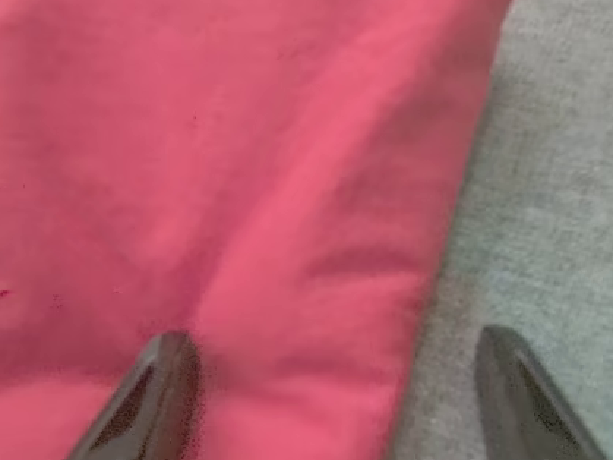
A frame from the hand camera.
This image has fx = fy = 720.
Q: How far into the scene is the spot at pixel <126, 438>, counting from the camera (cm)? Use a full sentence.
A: The spot at pixel <126, 438> lies at roughly 8.2 cm from the camera.
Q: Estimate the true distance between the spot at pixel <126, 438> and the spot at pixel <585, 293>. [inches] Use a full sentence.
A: The straight-line distance between the spot at pixel <126, 438> and the spot at pixel <585, 293> is 2.6 in.
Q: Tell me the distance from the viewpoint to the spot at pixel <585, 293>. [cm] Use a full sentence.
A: From the viewpoint of this photo, the spot at pixel <585, 293> is 10.2 cm away.
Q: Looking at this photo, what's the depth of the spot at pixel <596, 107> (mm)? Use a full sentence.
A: Measured from the camera, the spot at pixel <596, 107> is 127 mm away.
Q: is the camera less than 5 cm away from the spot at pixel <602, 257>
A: No
